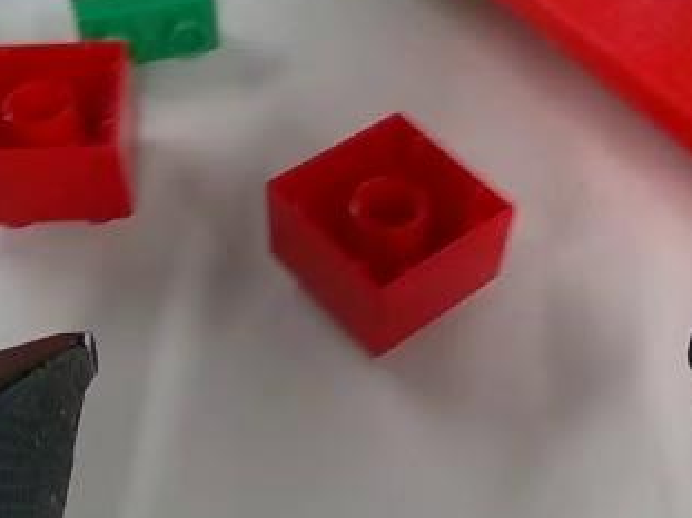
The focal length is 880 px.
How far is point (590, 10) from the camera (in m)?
0.185
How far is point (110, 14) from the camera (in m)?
0.194
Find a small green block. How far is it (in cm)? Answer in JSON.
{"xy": [163, 16], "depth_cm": 19.9}
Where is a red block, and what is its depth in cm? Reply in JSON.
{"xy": [386, 232], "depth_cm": 15.2}
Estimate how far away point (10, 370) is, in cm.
8.2
